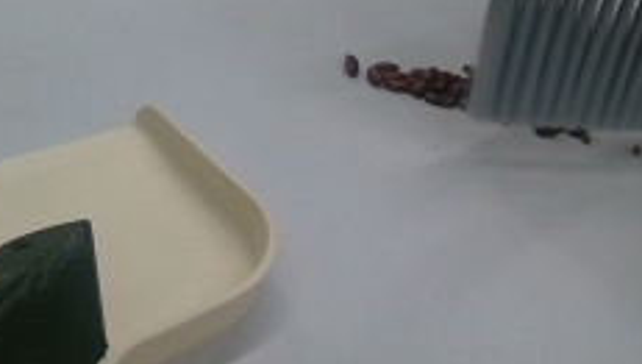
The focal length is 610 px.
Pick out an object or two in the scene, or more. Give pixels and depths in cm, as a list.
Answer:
- beans (418, 76): 33.1 cm
- bristles (626, 54): 26.9 cm

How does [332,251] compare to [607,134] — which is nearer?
[332,251]

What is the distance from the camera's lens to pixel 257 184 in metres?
0.23

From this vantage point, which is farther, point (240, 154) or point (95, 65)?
point (95, 65)

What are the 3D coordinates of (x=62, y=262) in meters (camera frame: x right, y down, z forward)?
(-0.034, 0.011, 0.078)

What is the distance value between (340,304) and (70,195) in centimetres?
9.9

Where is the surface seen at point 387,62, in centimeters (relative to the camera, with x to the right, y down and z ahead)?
(3.8, -6.7, 34.7)

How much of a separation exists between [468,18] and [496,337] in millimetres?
292

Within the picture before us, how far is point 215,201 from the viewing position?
0.21 meters

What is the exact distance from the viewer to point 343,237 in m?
0.22

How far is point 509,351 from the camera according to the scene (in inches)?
7.59

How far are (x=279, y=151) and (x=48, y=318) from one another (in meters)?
0.18

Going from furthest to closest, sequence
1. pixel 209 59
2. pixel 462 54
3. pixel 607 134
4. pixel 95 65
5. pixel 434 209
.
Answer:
pixel 462 54 > pixel 607 134 > pixel 209 59 > pixel 95 65 > pixel 434 209

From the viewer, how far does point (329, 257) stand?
21.1 centimetres

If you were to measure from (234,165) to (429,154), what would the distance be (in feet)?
0.30

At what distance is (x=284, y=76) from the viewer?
0.31 meters

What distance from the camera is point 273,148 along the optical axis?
0.842ft

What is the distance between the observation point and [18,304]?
69 mm
